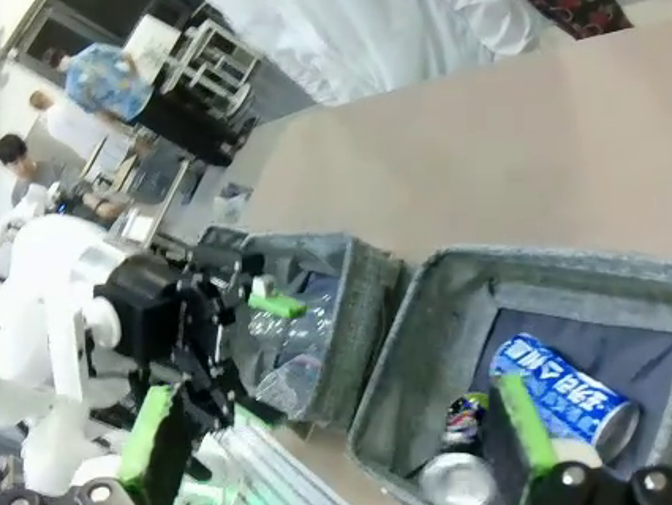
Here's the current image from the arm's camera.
Q: Need depth of the basket at (562, 266) from the camera.
A: Along the camera's viewing axis, the basket at (562, 266) is 0.42 m out.
Q: What's the z-distance of the spot at pixel (54, 336) from the camera?
A: The spot at pixel (54, 336) lies at roughly 0.38 m from the camera.
Q: How far do you reckon the spot at pixel (54, 336) is from the basket at (562, 266)?
A: The spot at pixel (54, 336) and the basket at (562, 266) sit about 0.39 m from each other.
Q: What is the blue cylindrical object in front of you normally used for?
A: Holding a drink
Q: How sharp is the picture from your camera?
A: Somewhat soft and blurry
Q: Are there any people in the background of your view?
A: Yes, there are.
